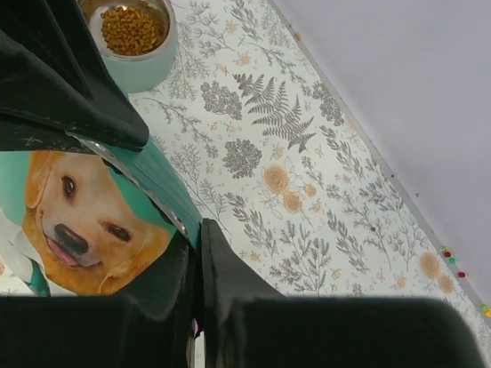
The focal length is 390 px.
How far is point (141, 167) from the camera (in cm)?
14.2
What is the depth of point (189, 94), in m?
0.555
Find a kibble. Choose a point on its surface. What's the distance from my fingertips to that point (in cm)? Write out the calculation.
Where the fingertips would meet: pixel (200, 227), depth ≈ 14.9 cm
Kibble: pixel (129, 29), depth ≈ 52.6 cm
Ahead = object depth − fingertip depth = 52.6 − 14.9 = 37.7 cm
Right of the fingertips ≈ -10.0 cm
Down from the fingertips ≈ -22.5 cm
Total distance = √(ahead² + right² + down²) = √(37.7² + (-10.0)² + (-22.5)²) = 45.0 cm
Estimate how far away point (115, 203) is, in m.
0.190
